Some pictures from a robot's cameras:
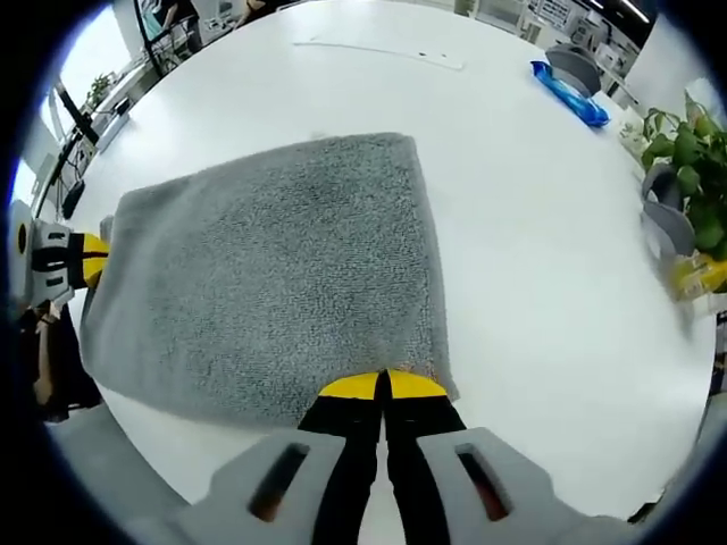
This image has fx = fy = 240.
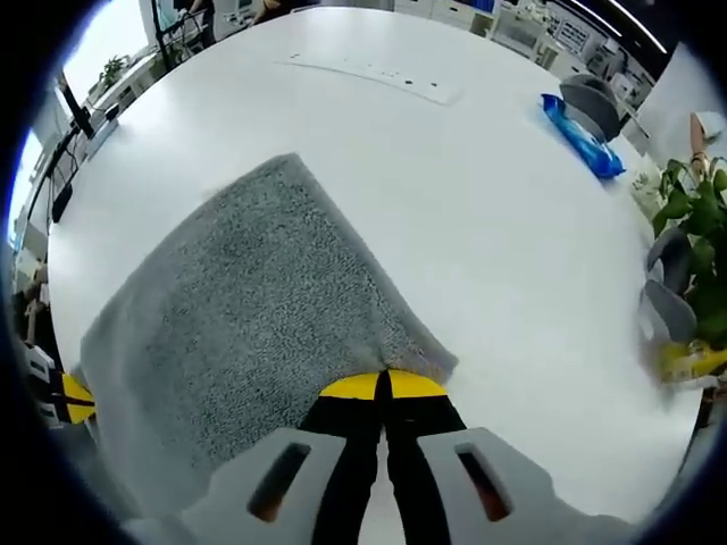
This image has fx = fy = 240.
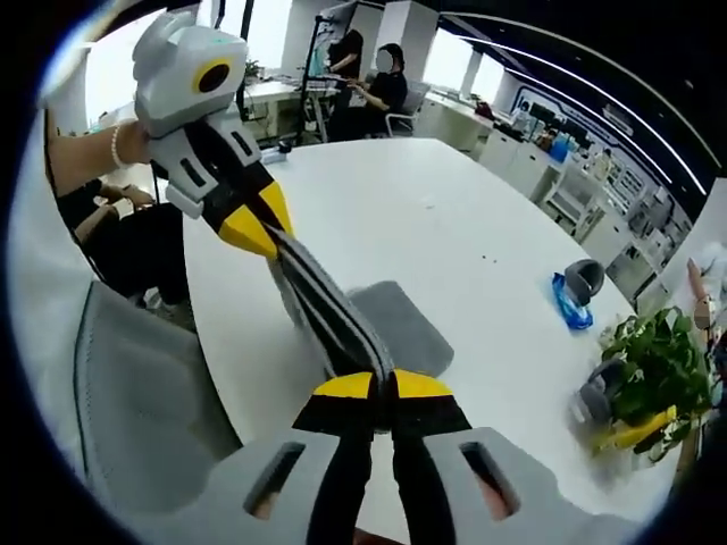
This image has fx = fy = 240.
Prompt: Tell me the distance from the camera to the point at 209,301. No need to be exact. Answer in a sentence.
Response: The distance from the camera to the point at 209,301 is 13 inches.

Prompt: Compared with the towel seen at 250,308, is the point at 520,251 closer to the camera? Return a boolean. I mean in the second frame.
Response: False

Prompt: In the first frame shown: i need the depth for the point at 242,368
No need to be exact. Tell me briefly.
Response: The depth of the point at 242,368 is 4 inches.

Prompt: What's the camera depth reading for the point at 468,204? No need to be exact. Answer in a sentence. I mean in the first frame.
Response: Looking through the camera, the point at 468,204 is about 6 inches away.

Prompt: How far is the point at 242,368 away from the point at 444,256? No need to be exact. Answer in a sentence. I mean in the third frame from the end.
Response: As the crow flies, the point at 242,368 to the point at 444,256 is 5 inches.

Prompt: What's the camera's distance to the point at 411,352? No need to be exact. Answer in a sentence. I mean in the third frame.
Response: The distance from the camera to the point at 411,352 is 14 inches.

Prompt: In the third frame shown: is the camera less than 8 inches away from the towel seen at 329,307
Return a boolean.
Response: True

